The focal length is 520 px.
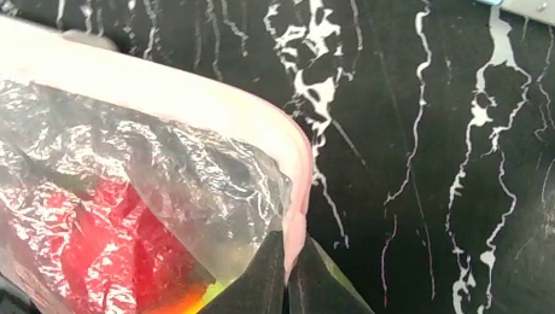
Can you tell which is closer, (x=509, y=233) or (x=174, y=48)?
(x=509, y=233)

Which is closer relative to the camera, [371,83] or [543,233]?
[543,233]

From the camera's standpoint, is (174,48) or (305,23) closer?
(305,23)

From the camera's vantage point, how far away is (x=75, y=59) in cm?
16.5

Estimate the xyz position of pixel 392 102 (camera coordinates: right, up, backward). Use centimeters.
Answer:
(5.9, 2.8, -26.9)

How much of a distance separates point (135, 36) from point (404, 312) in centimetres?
26.6

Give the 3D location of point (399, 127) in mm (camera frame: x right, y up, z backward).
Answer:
(63, 15, -268)

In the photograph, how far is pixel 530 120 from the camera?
0.750ft

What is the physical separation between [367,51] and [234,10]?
9.6cm

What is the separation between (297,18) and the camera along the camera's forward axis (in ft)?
0.975

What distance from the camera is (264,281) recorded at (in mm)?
102

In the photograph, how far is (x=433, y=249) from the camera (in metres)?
0.267

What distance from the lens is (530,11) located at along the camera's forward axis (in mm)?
146

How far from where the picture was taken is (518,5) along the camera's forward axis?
14.8cm

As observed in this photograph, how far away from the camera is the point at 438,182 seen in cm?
26.0

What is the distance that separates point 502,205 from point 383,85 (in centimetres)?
8.4

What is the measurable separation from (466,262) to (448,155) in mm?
55
